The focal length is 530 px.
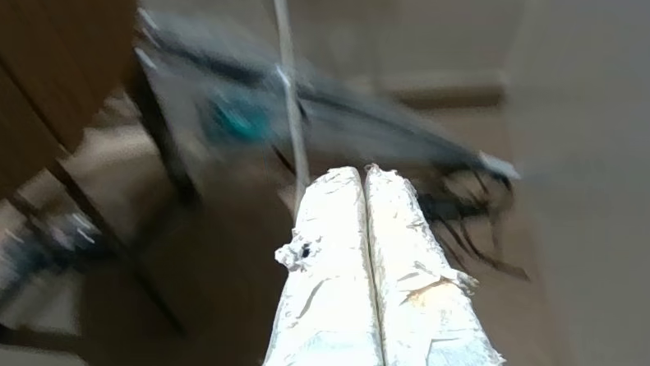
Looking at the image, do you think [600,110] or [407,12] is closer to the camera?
[600,110]

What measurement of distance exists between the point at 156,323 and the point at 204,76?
1.242 feet

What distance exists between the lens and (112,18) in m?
0.38

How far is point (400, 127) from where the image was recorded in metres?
0.81

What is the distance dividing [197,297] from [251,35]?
40.6 cm

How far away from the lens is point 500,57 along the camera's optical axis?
811mm

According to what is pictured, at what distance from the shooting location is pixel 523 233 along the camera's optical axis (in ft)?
2.46

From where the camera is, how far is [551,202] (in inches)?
26.03

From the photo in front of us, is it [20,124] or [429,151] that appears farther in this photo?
[429,151]

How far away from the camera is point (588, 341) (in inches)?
22.82

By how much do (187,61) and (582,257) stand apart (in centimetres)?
60.0

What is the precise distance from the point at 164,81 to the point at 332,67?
25.9 cm

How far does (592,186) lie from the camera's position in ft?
1.80

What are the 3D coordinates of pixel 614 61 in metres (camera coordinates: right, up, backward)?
(0.271, 0.113, -0.505)

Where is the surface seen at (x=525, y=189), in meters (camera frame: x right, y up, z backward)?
(0.289, -0.010, -0.765)

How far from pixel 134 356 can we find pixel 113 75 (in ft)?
1.61

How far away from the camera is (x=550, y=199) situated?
26.28 inches

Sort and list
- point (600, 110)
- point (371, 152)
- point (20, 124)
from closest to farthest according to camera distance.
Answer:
point (20, 124), point (600, 110), point (371, 152)

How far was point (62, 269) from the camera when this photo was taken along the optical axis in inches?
32.77

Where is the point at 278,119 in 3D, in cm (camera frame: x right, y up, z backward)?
(-7.1, 9.6, -82.2)

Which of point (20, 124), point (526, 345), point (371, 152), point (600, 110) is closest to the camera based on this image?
point (20, 124)

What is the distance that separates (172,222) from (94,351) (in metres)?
0.24

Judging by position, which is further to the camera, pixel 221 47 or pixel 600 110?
pixel 221 47
